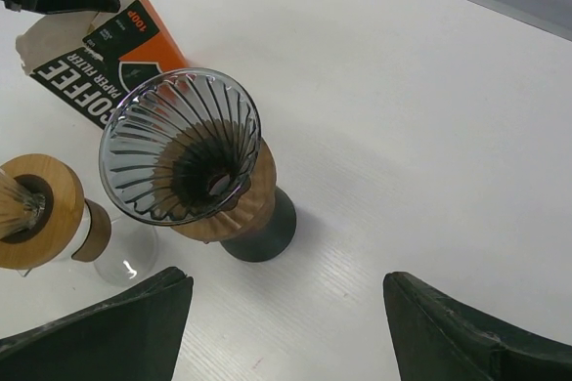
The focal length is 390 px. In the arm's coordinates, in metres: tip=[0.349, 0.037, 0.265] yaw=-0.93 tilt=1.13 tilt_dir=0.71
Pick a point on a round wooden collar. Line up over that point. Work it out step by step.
Round wooden collar: pixel (39, 246)
Going straight down, the gripper lands at: (331, 310)
Gap right in the image ≈ -0.222 m
Gap up in the image ≈ 0.044 m
Image right, in the arm's axes = (cos(yaw), sin(yaw)) = (cos(-0.93), sin(-0.93)) = (0.598, -0.802)
Image up, in the arm's axes = (-sin(yaw), cos(yaw)) = (0.802, 0.598)
Move = gap right · image right + gap up · image up = -0.222 · (0.598, -0.802) + 0.044 · (0.802, 0.598) = (-0.097, 0.204) m
Target = tip + move = (0.349, 0.037) + (-0.097, 0.204) = (0.252, 0.241) m
Distance to move = √((-0.097)² + 0.204²) = 0.226 m
Lined up to begin with (within 0.02 m)? 0.226 ≥ 0.02, so no
